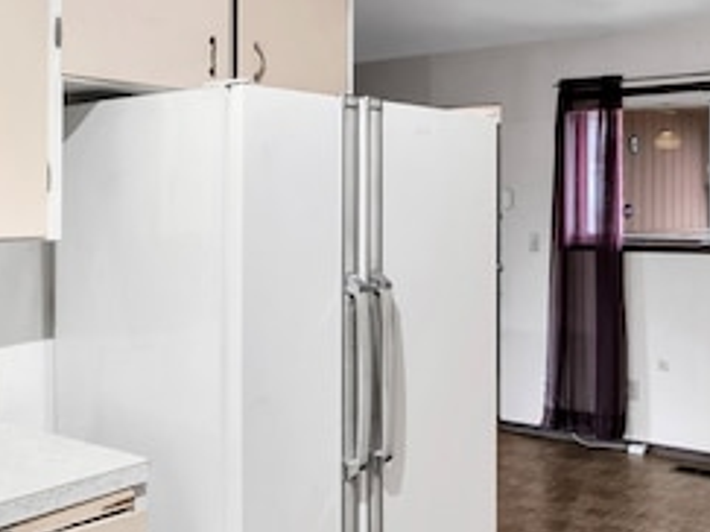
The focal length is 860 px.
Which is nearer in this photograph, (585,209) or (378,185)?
(378,185)

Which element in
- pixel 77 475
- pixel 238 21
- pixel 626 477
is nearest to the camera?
pixel 77 475

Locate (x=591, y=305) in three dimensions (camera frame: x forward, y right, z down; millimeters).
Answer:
(5078, 1444, 242)

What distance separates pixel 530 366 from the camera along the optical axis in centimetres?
552

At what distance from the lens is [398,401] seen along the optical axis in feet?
7.40

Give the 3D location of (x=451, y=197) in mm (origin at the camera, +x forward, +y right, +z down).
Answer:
(2346, 272, -190)

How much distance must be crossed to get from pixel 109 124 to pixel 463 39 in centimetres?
347

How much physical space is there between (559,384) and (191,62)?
364 cm

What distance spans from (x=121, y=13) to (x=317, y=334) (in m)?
0.89

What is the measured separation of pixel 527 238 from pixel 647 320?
97 centimetres

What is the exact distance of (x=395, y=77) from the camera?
6.17 metres

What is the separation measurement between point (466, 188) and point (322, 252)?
519 mm

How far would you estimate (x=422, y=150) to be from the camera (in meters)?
2.25

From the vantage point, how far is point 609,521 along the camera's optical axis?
13.0 ft

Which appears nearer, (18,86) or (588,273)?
(18,86)

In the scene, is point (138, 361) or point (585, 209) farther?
point (585, 209)

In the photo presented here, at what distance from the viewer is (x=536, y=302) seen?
547cm

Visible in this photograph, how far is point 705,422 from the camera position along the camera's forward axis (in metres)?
4.70

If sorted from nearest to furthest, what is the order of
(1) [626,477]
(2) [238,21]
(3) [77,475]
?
(3) [77,475], (2) [238,21], (1) [626,477]

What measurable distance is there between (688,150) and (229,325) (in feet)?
12.0

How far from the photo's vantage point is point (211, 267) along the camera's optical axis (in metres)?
1.97

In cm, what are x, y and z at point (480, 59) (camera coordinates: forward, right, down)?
(560, 84, -137)

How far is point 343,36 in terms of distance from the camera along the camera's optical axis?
8.73 feet
